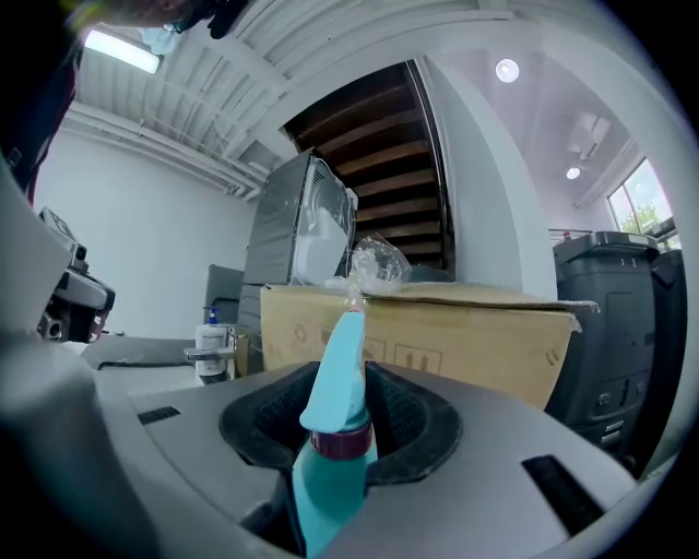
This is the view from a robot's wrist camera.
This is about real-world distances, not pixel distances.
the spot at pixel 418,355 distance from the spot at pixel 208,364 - 0.534 metres
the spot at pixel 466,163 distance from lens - 0.644 metres
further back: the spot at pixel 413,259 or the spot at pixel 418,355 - the spot at pixel 413,259
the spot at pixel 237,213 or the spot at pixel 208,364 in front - the spot at pixel 208,364
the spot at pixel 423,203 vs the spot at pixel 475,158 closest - the spot at pixel 475,158
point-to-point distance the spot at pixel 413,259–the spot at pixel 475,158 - 1.658 metres
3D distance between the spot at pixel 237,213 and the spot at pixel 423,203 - 2.509 metres
